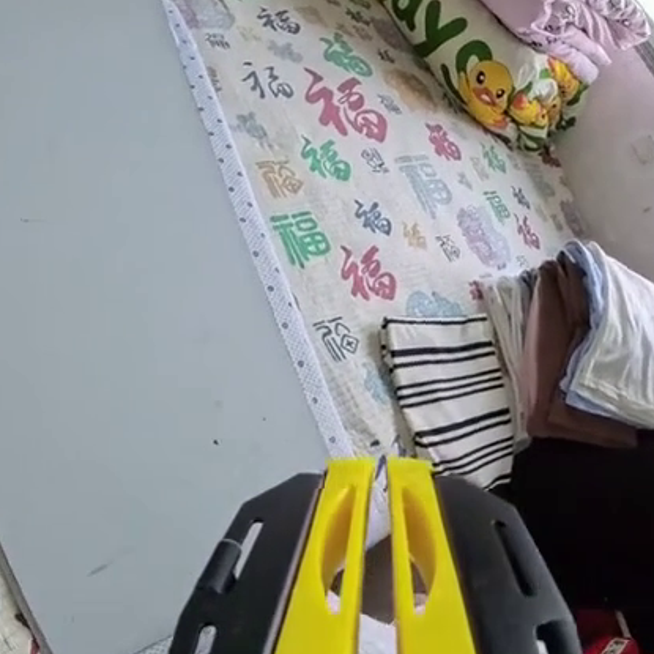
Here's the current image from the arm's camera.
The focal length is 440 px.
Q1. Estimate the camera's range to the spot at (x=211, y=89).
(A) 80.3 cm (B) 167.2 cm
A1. (A) 80.3 cm

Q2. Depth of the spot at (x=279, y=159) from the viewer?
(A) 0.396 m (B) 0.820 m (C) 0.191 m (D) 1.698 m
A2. (B) 0.820 m

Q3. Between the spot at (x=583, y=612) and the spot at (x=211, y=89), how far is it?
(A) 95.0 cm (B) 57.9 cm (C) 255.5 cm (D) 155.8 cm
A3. (D) 155.8 cm

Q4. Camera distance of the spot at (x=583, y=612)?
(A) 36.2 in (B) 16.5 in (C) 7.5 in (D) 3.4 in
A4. (A) 36.2 in

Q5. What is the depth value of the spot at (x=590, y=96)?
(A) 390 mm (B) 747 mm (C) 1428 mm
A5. (C) 1428 mm

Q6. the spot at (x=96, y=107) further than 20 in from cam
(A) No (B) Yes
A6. (B) Yes

